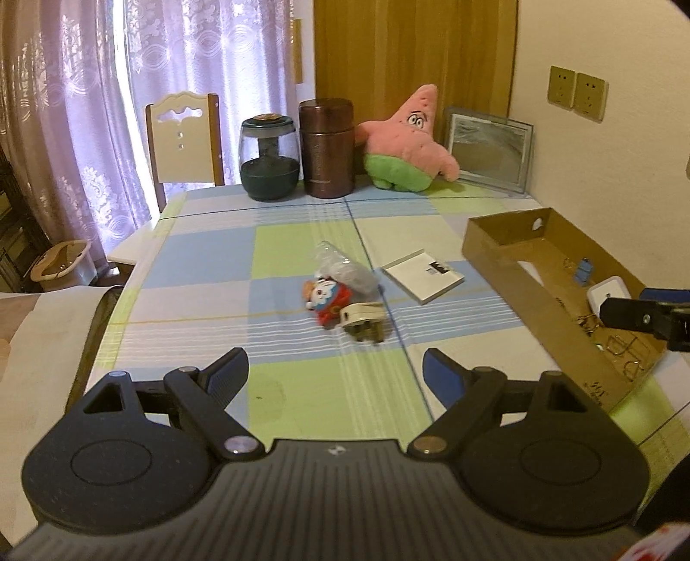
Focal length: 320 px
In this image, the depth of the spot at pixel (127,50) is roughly 37.5 in.
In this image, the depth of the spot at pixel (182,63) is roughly 42.7 in.
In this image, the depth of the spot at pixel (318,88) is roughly 23.2 in.
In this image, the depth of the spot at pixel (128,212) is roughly 56.9 in.
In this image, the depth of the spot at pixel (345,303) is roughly 14.3 in.
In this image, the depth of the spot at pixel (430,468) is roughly 2.1 in.
